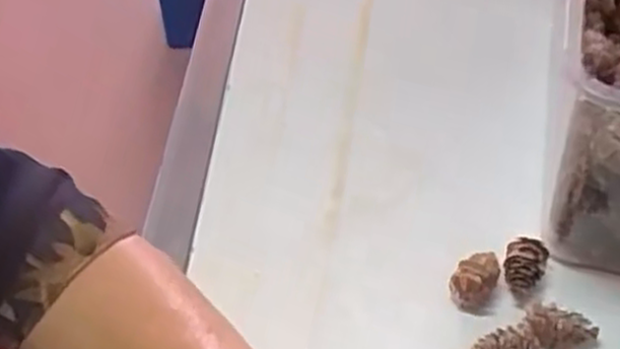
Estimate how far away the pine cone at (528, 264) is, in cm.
42.3
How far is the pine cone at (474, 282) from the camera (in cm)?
41.4
